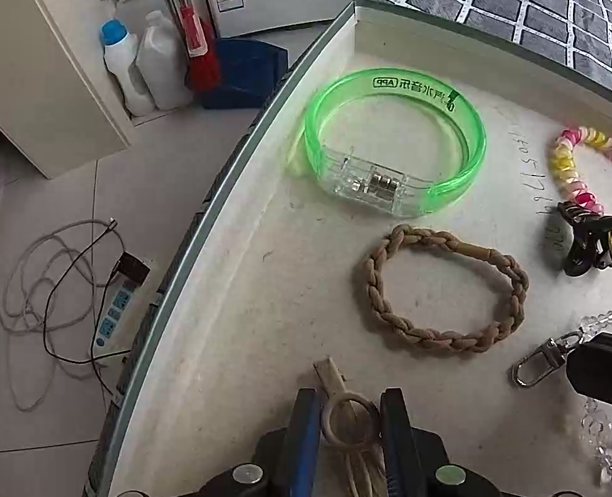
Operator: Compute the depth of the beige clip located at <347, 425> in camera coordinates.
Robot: approx. 4.7in
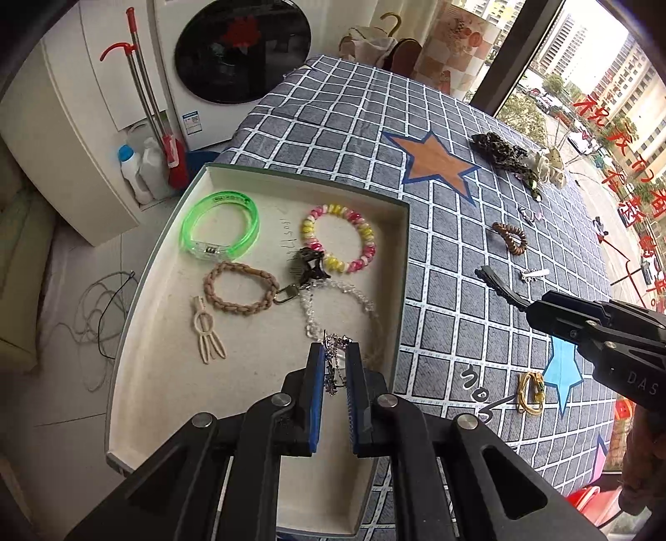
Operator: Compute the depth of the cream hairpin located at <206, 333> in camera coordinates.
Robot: approx. 7.3in
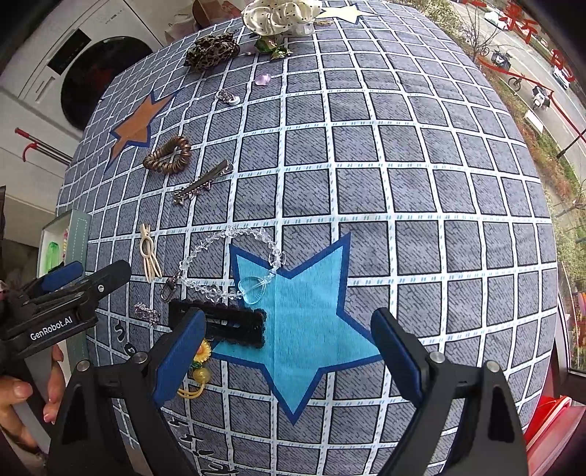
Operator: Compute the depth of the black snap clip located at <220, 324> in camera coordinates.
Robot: approx. 6.0in
